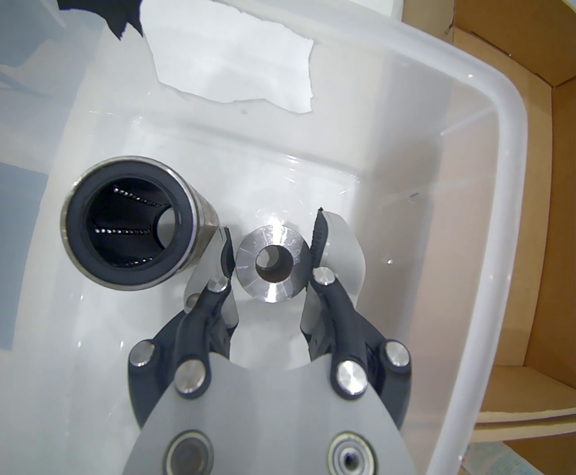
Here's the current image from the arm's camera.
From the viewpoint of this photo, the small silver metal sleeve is 11 cm away.
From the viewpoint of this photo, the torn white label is 9 cm away.
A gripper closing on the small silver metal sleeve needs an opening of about 4 cm.
